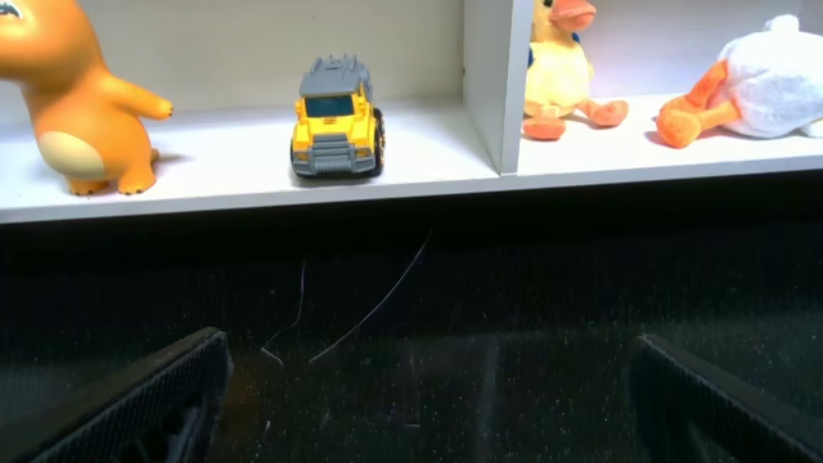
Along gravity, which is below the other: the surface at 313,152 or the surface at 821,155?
The surface at 821,155.
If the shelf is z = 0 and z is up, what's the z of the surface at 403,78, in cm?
1.8 cm.
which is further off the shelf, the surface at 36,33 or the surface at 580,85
The surface at 36,33.
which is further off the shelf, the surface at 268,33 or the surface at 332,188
The surface at 268,33.
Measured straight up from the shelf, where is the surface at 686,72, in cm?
2.0 cm.
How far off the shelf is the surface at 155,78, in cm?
3.6 cm.
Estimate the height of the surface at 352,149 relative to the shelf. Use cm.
3.1 cm.
